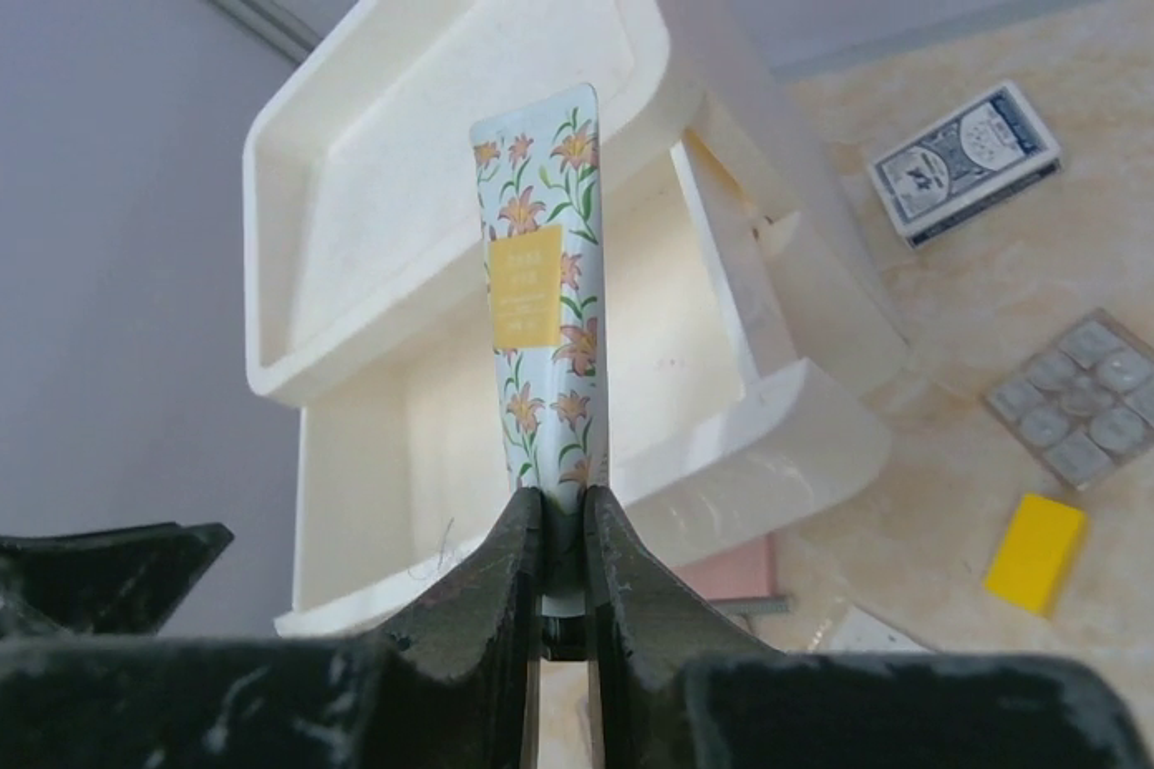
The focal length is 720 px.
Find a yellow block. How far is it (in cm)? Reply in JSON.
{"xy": [1043, 539], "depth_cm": 31.8}
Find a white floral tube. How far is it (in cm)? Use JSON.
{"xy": [536, 145], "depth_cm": 14.2}
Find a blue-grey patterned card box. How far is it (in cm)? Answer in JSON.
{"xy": [984, 153], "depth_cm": 40.9}
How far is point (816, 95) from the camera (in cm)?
52.8
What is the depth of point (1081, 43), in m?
0.412
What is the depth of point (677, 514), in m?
0.237
